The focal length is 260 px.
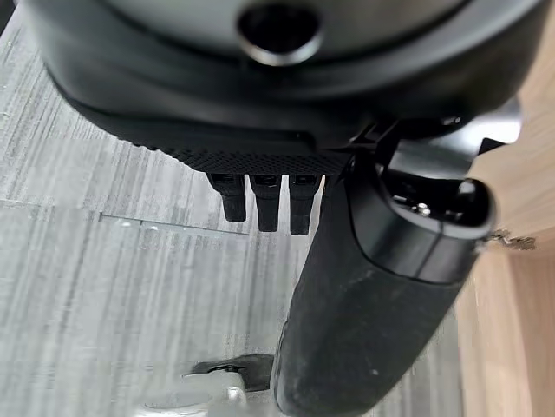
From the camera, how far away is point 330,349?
0.07 metres

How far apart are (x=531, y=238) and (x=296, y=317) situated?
22.50 inches

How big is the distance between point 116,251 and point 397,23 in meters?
0.60

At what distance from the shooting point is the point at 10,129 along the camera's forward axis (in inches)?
20.92

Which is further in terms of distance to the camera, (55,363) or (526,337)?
(526,337)

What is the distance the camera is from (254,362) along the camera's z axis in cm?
50.4

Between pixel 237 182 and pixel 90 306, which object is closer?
pixel 237 182

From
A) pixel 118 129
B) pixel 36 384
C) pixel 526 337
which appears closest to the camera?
pixel 118 129

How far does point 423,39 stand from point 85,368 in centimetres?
62.8

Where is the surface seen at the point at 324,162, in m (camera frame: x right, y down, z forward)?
(0.010, -0.016, 0.074)

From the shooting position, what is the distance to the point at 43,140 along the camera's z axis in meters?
0.54

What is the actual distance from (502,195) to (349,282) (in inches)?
18.04

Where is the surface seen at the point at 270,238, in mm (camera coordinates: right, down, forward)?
(-42, 43, 578)

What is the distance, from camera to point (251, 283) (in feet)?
1.78

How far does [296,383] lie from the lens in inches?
3.20

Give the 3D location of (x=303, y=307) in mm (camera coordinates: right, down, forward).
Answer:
(4, 25, 74)

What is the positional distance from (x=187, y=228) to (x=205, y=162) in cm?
50.6

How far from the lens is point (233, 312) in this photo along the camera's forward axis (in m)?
0.52

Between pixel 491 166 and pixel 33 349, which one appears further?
pixel 33 349

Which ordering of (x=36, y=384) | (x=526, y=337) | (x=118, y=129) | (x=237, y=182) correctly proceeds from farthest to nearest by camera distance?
(x=526, y=337)
(x=36, y=384)
(x=237, y=182)
(x=118, y=129)

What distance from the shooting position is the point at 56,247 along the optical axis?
494 mm

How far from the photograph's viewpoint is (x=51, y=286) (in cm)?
47.6

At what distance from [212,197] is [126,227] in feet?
0.59
